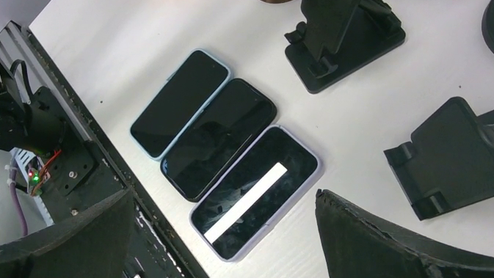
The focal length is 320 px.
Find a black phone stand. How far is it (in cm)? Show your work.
Pixel: (467, 159)
Edge pixels: (448, 101), (482, 199)
Size in the image = sqrt((482 - 448)**2 + (199 - 101)**2) = 104 px
Actual size ~ 7.3 cm
Distance = focal length * actual size / size in the image = 320 * 7.3 / 104 = 22.5 cm
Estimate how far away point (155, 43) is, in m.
0.463
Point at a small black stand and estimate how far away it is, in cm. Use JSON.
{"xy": [365, 32], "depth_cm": 34.5}
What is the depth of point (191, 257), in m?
0.364
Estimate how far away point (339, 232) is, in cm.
11.7
